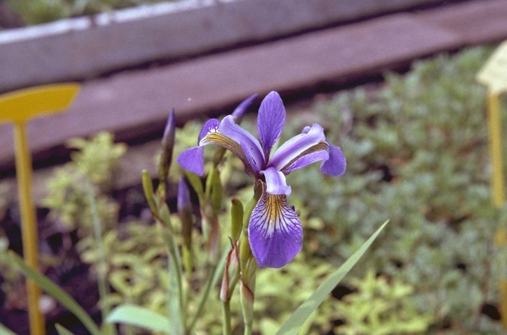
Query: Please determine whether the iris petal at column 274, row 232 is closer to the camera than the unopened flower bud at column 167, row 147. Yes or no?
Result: Yes.
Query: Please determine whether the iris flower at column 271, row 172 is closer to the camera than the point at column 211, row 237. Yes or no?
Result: Yes.
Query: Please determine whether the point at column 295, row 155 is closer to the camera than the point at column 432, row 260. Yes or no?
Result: Yes.
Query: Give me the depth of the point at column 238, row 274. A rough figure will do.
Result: Its depth is about 42 centimetres.
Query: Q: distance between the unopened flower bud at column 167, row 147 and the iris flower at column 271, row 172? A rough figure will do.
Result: Approximately 9 centimetres.
